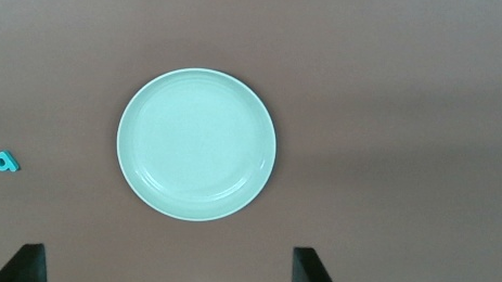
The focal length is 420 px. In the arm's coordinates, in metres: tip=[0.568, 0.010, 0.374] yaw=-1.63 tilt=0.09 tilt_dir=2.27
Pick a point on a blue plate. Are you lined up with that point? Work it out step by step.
Blue plate: at (196, 133)
Where the gripper would land: (209, 98)
Error right in the image ≈ -0.016 m
Error up in the image ≈ -0.046 m
Image right, in the arm's axes = (cos(yaw), sin(yaw)) = (cos(-1.63), sin(-1.63)) = (-0.059, -0.998)
Image up, in the arm's axes = (-sin(yaw), cos(yaw)) = (0.998, -0.059)
Move = error right · image right + error up · image up = -0.016 · (-0.059, -0.998) + (-0.046) · (0.998, -0.059) = (-0.045, 0.019) m
New position = tip + move = (0.568, 0.010) + (-0.045, 0.019) = (0.523, 0.029) m
Length of the move = √((-0.045)² + 0.019²) = 0.049 m
Lined up (within 0.02 m)? 0.049 ≥ 0.02, so no
